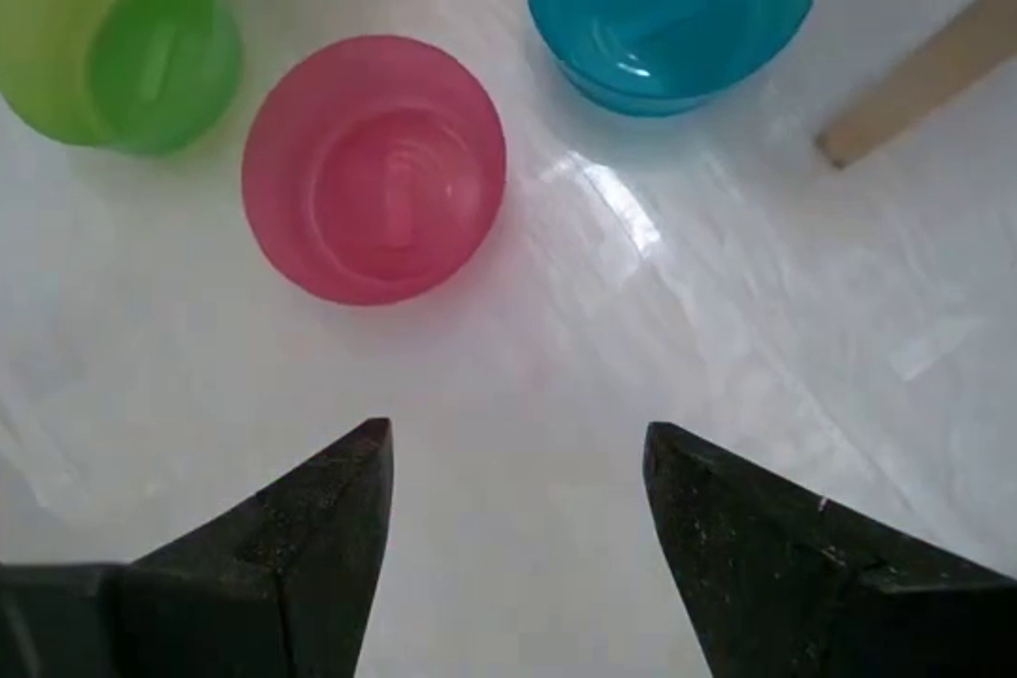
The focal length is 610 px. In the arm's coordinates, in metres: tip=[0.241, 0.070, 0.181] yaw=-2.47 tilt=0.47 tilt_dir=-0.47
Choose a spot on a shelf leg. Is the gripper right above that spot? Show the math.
Shelf leg: at (929, 85)
Spot straight below the gripper: (573, 404)
Gap right in the picture ≈ 0.130 m
Gap up in the picture ≈ 0.117 m
Picture right, in the arm's axes = (cos(yaw), sin(yaw)) = (cos(-2.47), sin(-2.47)) = (-0.783, -0.622)
Picture up, in the arm's axes = (-sin(yaw), cos(yaw)) = (0.622, -0.783)
Move = gap right × picture right + gap up × picture up = 0.130 × (-0.783, -0.622) + 0.117 × (0.622, -0.783) = (-0.029, -0.172) m
Goal = tip + move = (0.241, 0.070) + (-0.029, -0.172) = (0.212, -0.102) m
Length of the move = √((-0.029)² + (-0.172)²) = 0.174 m
Lined up (within 0.02 m)? 0.174 ≥ 0.02, so no
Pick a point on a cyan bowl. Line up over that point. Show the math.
Cyan bowl: at (665, 46)
Spot straight below the gripper: (573, 404)
Gap right in the picture ≈ 0.047 m
Gap up in the picture ≈ 0.176 m
Picture right, in the arm's axes = (cos(yaw), sin(yaw)) = (cos(-2.47), sin(-2.47)) = (-0.783, -0.622)
Picture up, in the arm's axes = (-sin(yaw), cos(yaw)) = (0.622, -0.783)
Move = gap right × picture right + gap up × picture up = 0.047 × (-0.783, -0.622) + 0.176 × (0.622, -0.783) = (0.073, -0.167) m
Goal = tip + move = (0.241, 0.070) + (0.073, -0.167) = (0.314, -0.097) m
Length of the move = √(0.073² + (-0.167)²) = 0.182 m
Lined up to begin with (within 0.02 m)? 0.182 ≥ 0.02, so no
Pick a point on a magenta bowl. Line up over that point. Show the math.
Magenta bowl: at (375, 168)
Spot straight below the gripper: (573, 404)
Gap right in the picture ≈ -0.100 m
Gap up in the picture ≈ 0.123 m
Picture right, in the arm's axes = (cos(yaw), sin(yaw)) = (cos(-2.47), sin(-2.47)) = (-0.783, -0.622)
Picture up, in the arm's axes = (-sin(yaw), cos(yaw)) = (0.622, -0.783)
Move = gap right × picture right + gap up × picture up = -0.100 × (-0.783, -0.622) + 0.123 × (0.622, -0.783) = (0.155, -0.034) m
Goal = tip + move = (0.241, 0.070) + (0.155, -0.034) = (0.396, 0.036) m
Length of the move = √(0.155² + (-0.034)²) = 0.159 m
Lined up to begin with (within 0.02 m)? 0.159 ≥ 0.02, so no
